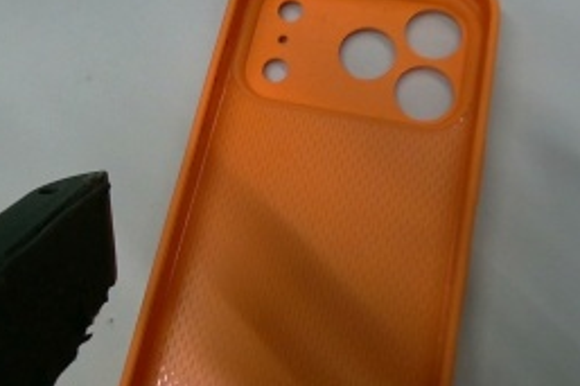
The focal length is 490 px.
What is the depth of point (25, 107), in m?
0.153
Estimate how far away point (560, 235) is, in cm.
12.7
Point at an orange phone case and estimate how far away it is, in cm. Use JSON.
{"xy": [332, 220], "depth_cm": 13.2}
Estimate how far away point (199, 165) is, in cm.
13.9
